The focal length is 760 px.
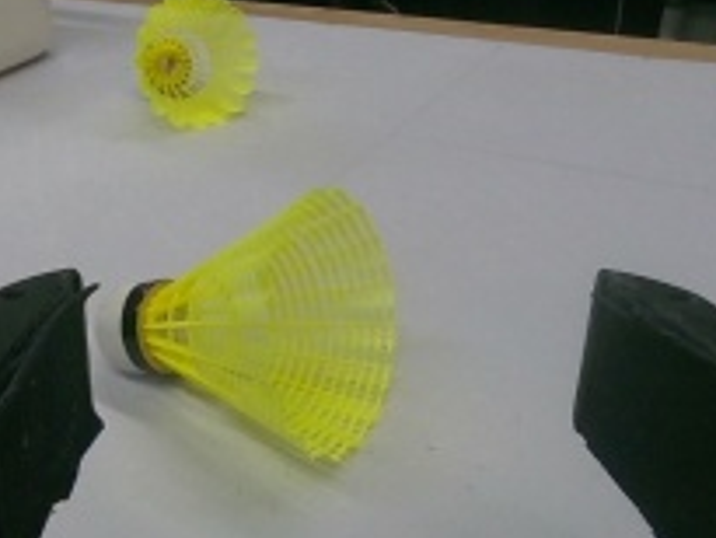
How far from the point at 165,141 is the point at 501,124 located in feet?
0.518

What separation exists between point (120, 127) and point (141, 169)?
5.6cm

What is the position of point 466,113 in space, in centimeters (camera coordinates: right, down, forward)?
(5.1, -7.4, 37.6)

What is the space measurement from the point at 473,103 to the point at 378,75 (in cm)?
6.5

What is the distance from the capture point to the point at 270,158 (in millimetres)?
338

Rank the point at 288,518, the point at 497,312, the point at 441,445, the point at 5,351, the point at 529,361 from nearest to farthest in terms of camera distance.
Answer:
1. the point at 5,351
2. the point at 288,518
3. the point at 441,445
4. the point at 529,361
5. the point at 497,312

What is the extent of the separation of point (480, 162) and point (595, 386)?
0.233m

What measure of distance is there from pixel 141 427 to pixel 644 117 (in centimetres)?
27.7

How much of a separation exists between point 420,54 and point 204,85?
5.59 inches

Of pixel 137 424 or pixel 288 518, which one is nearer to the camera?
pixel 288 518

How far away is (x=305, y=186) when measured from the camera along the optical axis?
315mm

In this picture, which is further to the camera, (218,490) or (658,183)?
(658,183)

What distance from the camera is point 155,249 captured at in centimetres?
27.4

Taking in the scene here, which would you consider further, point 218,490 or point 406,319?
point 406,319

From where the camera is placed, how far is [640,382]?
3.72 inches

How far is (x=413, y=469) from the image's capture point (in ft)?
0.605

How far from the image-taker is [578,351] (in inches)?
8.77

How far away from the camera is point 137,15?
0.565 meters

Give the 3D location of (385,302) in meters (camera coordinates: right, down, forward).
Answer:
(0.007, 0.009, 0.207)

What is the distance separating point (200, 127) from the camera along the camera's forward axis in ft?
1.221

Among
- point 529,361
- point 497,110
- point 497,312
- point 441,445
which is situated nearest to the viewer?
point 441,445

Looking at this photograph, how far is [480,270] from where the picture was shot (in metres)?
0.258

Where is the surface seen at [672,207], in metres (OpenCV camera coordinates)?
(0.114, -0.022, 0.292)
